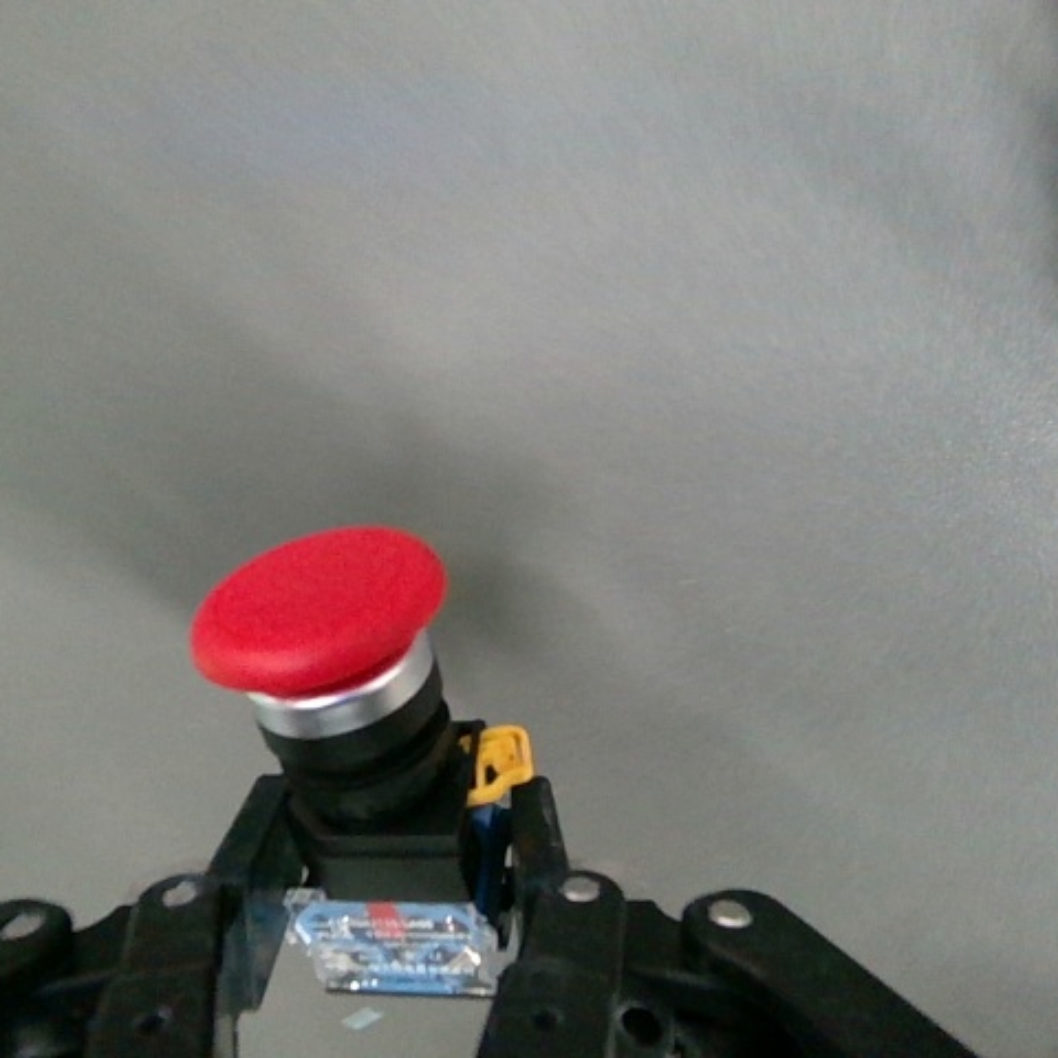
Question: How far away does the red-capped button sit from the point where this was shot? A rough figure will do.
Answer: 0.12 m

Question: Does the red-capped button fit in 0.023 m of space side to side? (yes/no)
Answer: no

